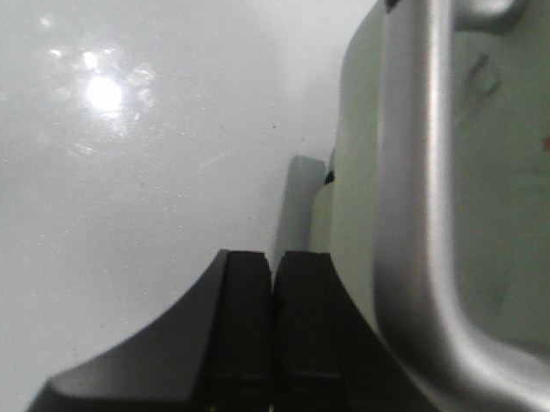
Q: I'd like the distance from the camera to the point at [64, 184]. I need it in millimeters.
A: around 273 mm
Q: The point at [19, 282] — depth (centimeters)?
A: around 25.1 cm
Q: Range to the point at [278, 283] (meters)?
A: around 0.102 m
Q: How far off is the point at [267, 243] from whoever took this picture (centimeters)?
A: around 32.2 cm
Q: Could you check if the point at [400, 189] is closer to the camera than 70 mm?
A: no
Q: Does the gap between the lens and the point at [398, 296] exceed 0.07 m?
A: yes
